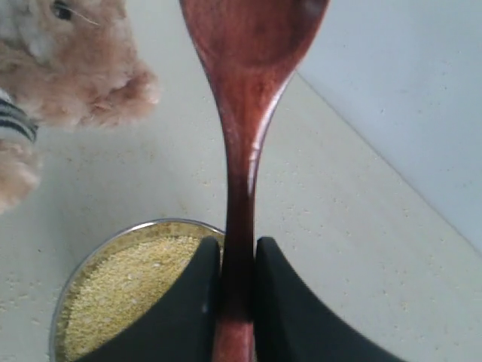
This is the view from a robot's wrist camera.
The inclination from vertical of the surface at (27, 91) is 23°.
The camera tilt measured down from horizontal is 52°.
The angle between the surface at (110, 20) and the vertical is 34°.
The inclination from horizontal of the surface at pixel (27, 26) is 60°.
